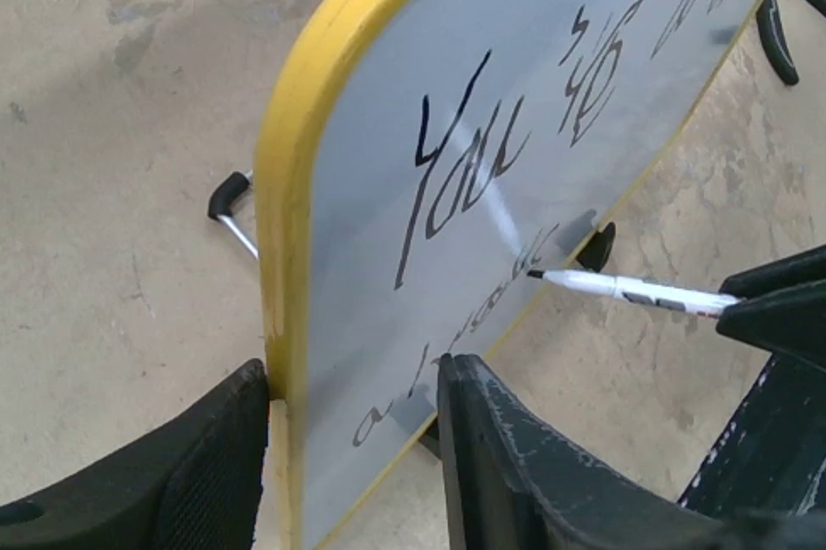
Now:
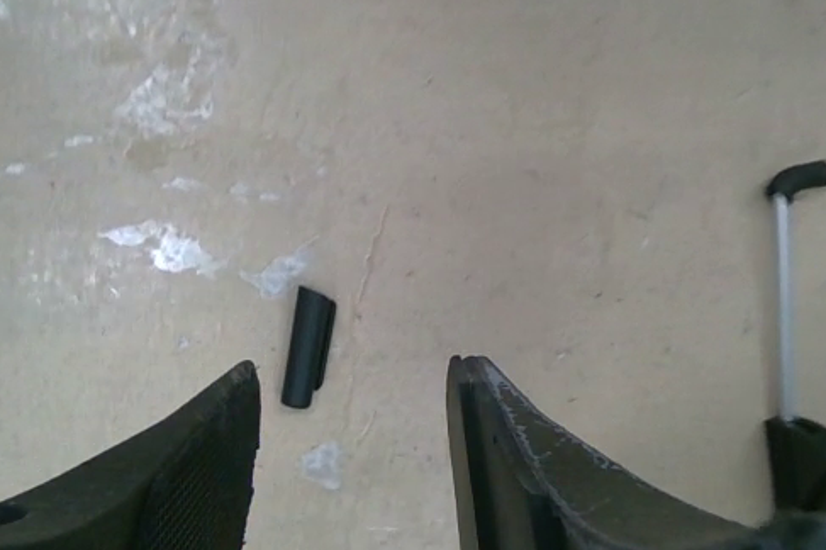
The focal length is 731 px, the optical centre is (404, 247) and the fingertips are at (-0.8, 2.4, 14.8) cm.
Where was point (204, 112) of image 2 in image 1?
out of view
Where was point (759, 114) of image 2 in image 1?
[174, 170]
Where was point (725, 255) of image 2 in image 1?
[219, 278]
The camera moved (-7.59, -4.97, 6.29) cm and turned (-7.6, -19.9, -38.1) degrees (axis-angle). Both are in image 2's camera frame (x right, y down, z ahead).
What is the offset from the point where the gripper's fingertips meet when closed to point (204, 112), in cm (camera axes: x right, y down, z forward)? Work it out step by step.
In image 1: out of view, so can't triangulate
Depth ≈ 25.5 cm
Right of the camera = (x - centre x) · depth / focal length = (204 - 404) · 25.5 / 731 = -7.0 cm
Down from the camera = (y - centre y) · depth / focal length = (112 - 247) · 25.5 / 731 = -4.7 cm
Offset = (right, down, depth) - fingertips = (-7.0, -4.7, 25.5) - (-0.8, 2.4, 14.8) = (-6.2, -7.1, 10.7) cm
If I closed now, would that point be between the fingertips? no
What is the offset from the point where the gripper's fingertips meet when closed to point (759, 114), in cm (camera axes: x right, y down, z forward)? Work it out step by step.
In image 1: (174, 170)
Lens distortion: small
Without the rotation = (174, 170) rotated by (7.6, 19.9, 38.1) degrees = (542, 35)
Disparity in x = 542 - 759 = -217 px
Pixels from centre = 542 - 404 = 138 px
Depth = (focal length · move right - pixels from centre · move ahead) / disparity = (731 · (-7.59) - 138 · 6.29) / (-217) = (-5548.29 - 868.02) / (-217) = -6416.31 / (-217) = 29.6 cm
Right of the camera = (x - centre x) · depth / focal length = (759 - 404) · 29.6 / 731 = 14.4 cm
Down from the camera = (y - centre y) · depth / focal length = (114 - 247) · 29.6 / 731 = -5.4 cm
Offset = (right, down, depth) - fingertips = (14.4, -5.4, 29.6) - (-0.8, 2.4, 14.8) = (15.2, -7.8, 14.8) cm
If I closed now, would that point be between the fingertips? no
